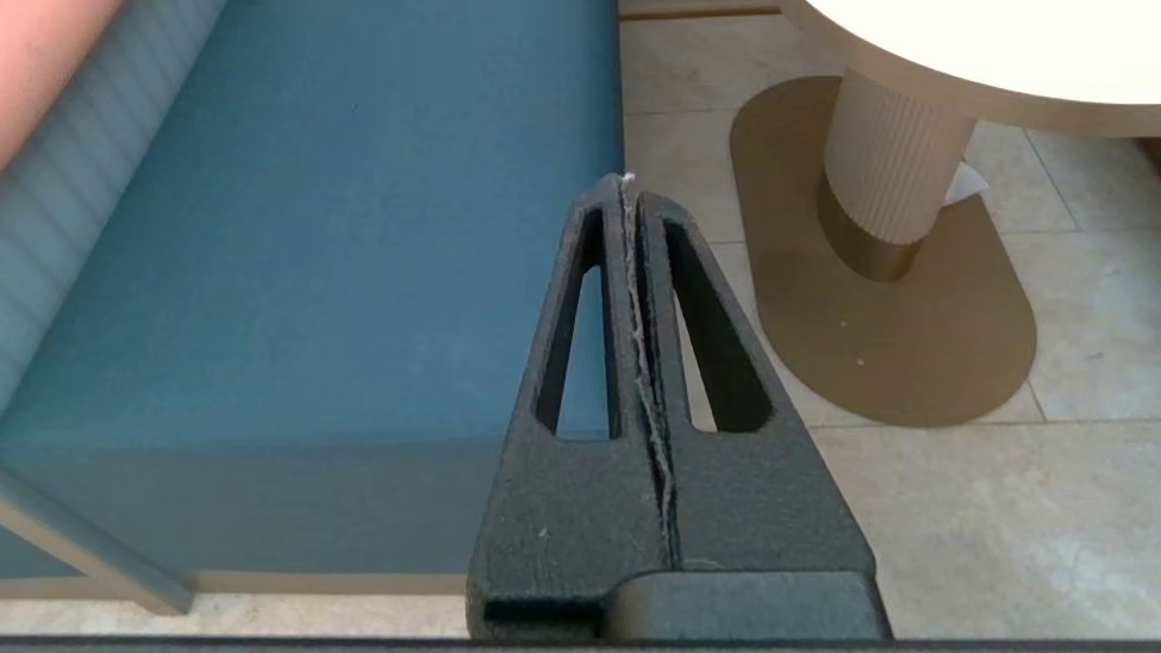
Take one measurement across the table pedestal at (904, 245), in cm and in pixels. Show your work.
True span: about 40.1 cm
Edge pixels: (753, 273), (995, 230)
Apparent span = sqrt((995 - 753)^2 + (273 - 230)^2) = 246 px
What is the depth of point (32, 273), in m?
0.675
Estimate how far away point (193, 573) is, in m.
0.884
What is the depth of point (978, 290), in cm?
117.9
